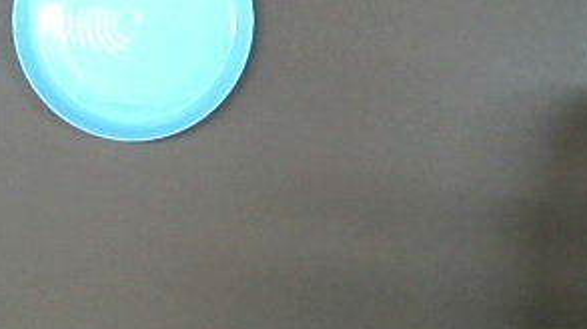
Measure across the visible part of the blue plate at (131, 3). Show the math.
Physical size ≈ 18.5 cm
Opposite edges: (13, 21), (253, 21)
Apparent size = 253 - 13 = 240 px
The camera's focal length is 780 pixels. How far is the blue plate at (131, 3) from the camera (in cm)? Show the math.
Depth = focal length · physical size / apparent size = 780 · 18.5 / 240 = 60.1 cm
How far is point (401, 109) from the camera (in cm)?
61.4
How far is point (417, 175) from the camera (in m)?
0.614
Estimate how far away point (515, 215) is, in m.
0.614
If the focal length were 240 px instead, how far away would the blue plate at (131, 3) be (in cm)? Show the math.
Depth = focal length · physical size / apparent size = 240 · 18.5 / 240 = 18.5 cm
